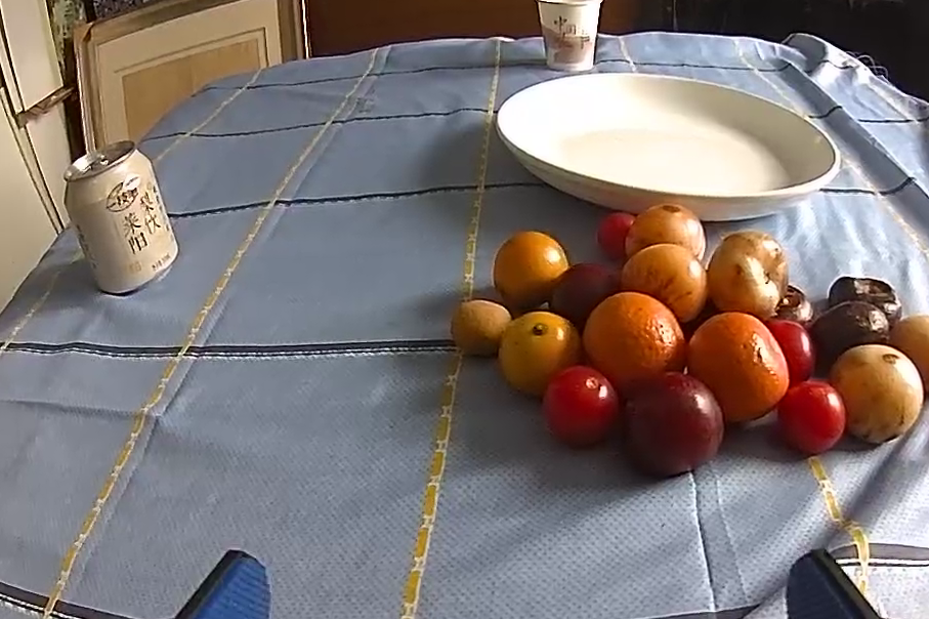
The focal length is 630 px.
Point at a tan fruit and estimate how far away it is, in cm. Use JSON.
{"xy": [668, 273], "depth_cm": 26.8}
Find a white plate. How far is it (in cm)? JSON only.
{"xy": [617, 139], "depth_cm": 47.8}
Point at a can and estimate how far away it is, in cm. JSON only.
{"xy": [111, 195], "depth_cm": 31.3}
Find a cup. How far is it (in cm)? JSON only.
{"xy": [565, 14], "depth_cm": 59.1}
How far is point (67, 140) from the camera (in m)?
1.25
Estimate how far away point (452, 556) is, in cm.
21.5
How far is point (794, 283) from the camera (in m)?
0.34
